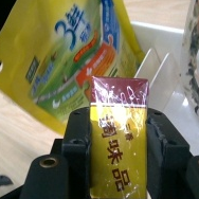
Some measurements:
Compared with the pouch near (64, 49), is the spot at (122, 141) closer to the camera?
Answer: yes
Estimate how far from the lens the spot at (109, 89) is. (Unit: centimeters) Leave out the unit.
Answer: 9.4
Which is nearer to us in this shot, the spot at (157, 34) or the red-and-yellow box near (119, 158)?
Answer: red-and-yellow box near (119, 158)
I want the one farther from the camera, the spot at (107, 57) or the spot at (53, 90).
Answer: spot at (107, 57)
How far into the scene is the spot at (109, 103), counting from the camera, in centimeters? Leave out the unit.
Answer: 9.2
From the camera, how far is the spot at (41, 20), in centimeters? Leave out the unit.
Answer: 16.2
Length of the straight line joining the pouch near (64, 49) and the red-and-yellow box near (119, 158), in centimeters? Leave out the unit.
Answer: 12.2
